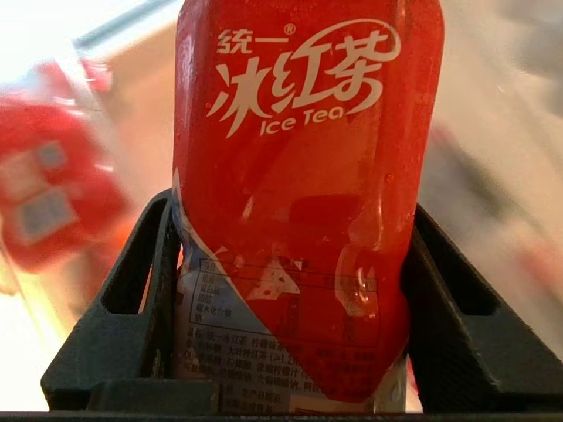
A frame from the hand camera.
point <111, 367> or point <97, 252> nearer camera: point <111, 367>
d(point <111, 367>, point <74, 177>): 19.6 centimetres
point <71, 240> camera distance: 22.5 centimetres
